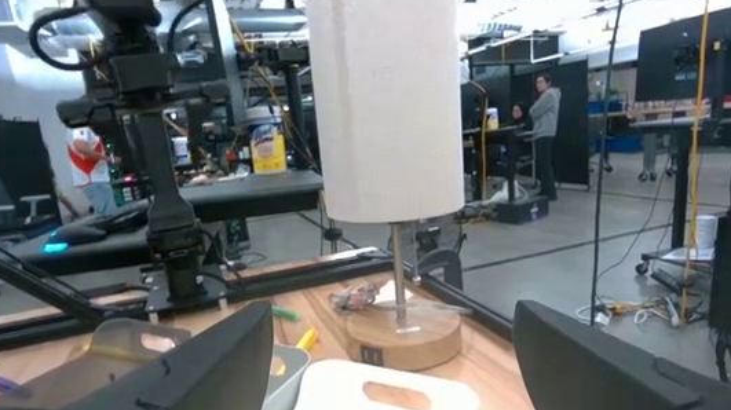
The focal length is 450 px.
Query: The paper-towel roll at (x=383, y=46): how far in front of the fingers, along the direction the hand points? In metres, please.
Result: 0.329
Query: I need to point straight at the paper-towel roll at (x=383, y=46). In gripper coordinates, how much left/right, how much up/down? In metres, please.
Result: 0.015 right, 0.082 up
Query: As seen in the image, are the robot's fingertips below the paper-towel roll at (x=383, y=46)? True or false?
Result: true
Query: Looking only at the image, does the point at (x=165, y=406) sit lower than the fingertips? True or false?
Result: true
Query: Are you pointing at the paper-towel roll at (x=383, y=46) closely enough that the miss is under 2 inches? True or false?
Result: false
